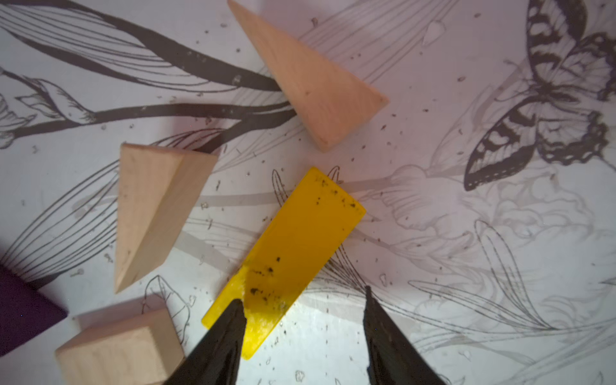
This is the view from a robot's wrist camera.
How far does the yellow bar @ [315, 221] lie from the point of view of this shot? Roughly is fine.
10 centimeters.
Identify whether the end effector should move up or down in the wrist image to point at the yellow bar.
Up.
